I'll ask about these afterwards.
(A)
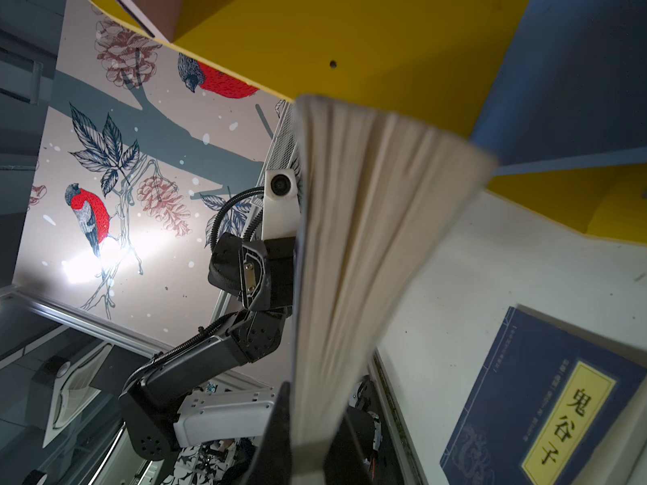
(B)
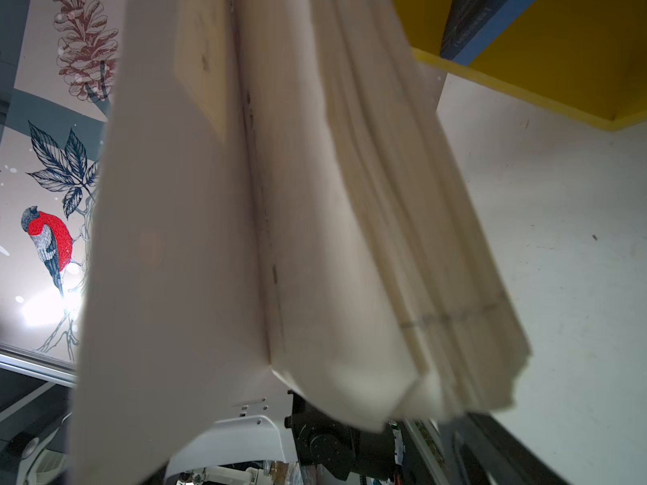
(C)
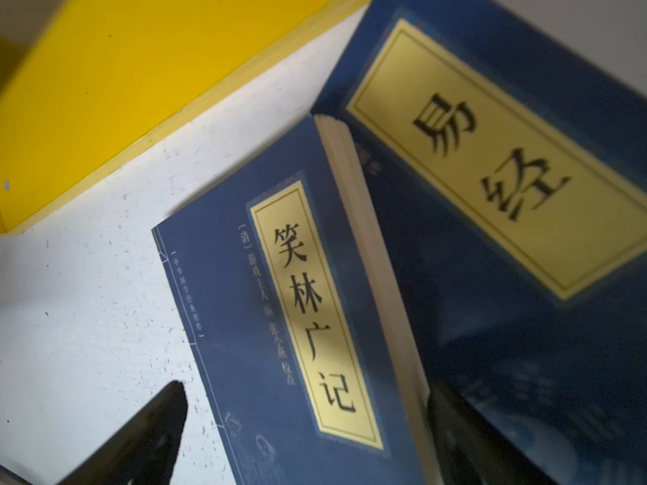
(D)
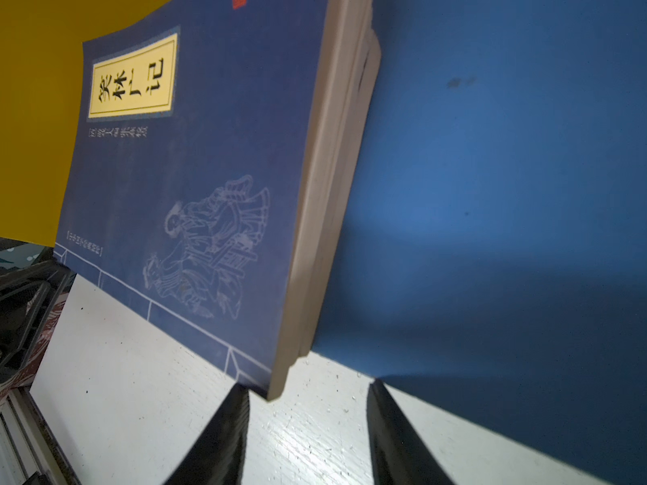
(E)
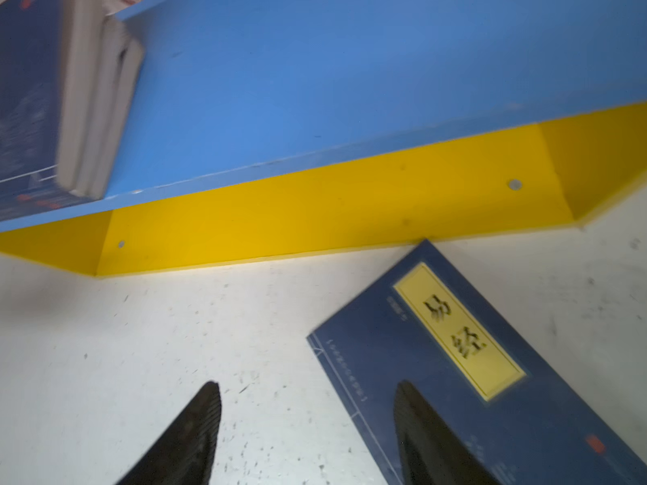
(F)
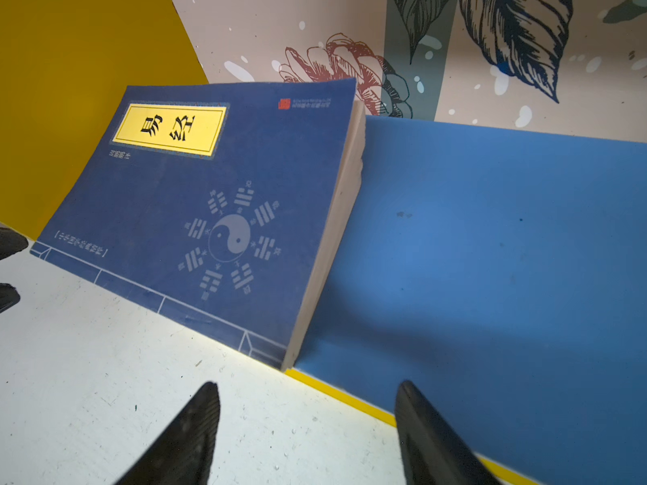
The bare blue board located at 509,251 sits 0.163 metres from the camera.
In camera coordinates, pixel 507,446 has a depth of 0.121 metres.
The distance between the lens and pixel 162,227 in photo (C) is 0.150 metres.
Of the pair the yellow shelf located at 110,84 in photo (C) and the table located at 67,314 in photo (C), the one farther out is the table.
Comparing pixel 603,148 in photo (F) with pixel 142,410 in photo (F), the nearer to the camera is pixel 603,148 in photo (F).
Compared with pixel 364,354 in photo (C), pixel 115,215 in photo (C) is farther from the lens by 0.096 metres.
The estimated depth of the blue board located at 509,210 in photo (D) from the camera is 0.089 metres.
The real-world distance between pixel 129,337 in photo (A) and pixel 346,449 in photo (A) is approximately 0.901 metres.
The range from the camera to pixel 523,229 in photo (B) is 0.285 metres.
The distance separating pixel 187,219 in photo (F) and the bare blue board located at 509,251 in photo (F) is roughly 0.184 metres.
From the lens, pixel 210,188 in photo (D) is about 0.097 metres away.
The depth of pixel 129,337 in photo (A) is 0.743 metres.
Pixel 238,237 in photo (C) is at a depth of 0.119 metres.
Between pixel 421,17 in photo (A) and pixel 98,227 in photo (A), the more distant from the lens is pixel 98,227 in photo (A).
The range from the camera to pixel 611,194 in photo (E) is 0.182 metres.
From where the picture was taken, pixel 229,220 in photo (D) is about 0.092 metres away.
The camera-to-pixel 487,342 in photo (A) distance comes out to 0.331 metres.
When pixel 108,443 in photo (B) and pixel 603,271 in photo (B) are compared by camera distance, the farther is pixel 603,271 in photo (B).
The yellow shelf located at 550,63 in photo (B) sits 0.212 metres from the camera.
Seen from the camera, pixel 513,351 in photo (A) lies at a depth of 0.288 metres.
